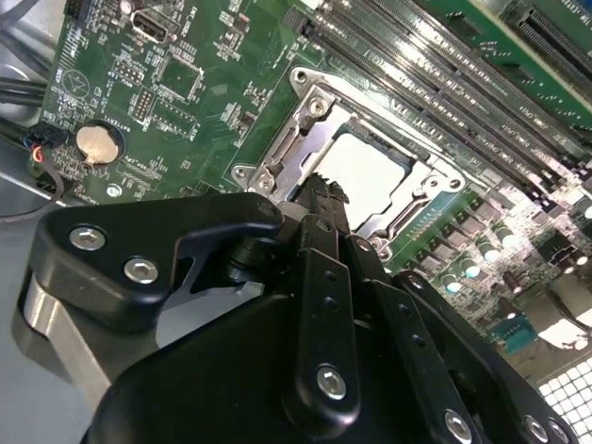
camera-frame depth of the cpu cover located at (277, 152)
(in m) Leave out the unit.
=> 0.177
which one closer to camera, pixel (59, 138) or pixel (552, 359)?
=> pixel (59, 138)
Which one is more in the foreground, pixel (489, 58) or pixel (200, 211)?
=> pixel (200, 211)
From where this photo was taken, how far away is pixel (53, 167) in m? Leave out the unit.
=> 0.176
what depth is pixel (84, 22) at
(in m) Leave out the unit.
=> 0.155
